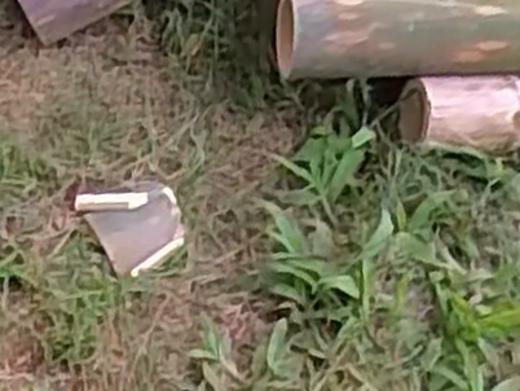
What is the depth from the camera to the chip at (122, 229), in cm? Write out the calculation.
Edges: (74, 210), (180, 210)
Physical span across the line of sight: about 8.1 cm
Apparent span = 180 - 74 = 106 px
Focal length: about 960 px
Depth = focal length * physical span / apparent span = 960 * 8.1 / 106 = 73.4 cm
